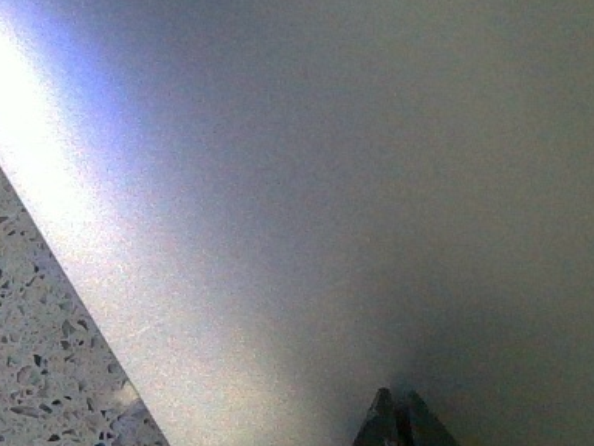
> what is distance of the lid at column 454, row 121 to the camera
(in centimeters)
11.4
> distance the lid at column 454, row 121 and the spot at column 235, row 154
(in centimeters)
4.1
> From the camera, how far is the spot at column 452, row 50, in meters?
0.116
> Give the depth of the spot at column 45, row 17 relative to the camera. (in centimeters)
12.8
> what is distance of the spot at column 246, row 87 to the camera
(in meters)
0.117
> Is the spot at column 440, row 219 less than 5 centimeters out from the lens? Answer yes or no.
no
